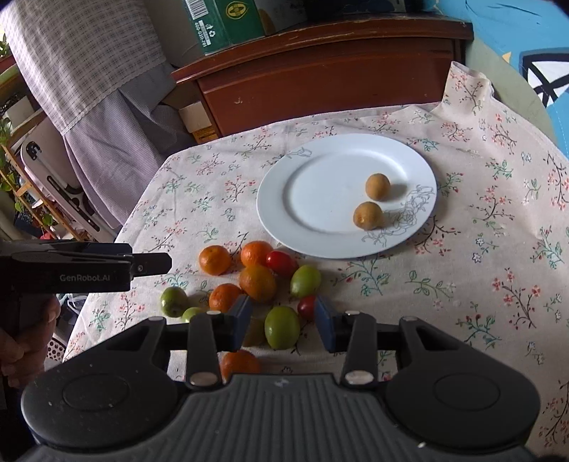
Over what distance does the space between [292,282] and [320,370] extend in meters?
0.08

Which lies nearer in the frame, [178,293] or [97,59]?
[178,293]

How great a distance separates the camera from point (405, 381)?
5.2cm

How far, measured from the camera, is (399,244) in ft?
0.75

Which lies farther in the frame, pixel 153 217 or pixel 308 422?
pixel 153 217

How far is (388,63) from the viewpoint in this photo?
0.31 m

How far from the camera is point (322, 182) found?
312mm

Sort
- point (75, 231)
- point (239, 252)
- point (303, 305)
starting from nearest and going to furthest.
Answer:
1. point (303, 305)
2. point (239, 252)
3. point (75, 231)

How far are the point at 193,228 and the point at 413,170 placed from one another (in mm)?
284

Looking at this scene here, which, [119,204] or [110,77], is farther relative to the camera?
[119,204]

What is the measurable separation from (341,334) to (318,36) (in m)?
0.38

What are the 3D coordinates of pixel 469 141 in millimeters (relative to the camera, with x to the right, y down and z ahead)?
(269, -140, 289)

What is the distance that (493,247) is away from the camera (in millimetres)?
187

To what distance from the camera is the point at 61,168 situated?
60.4 cm

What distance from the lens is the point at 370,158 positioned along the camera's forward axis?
0.32m

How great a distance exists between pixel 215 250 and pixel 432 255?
8.26 inches

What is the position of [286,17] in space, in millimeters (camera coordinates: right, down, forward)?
(9, -405, 357)

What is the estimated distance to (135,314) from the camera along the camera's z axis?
0.876 feet

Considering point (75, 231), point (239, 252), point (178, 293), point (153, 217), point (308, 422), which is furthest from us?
point (75, 231)

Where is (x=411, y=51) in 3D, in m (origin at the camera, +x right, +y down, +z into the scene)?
(0.195, -0.282, 0.286)

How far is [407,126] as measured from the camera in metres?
0.35

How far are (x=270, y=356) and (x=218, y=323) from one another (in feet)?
0.39

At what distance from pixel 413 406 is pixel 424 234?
216 mm
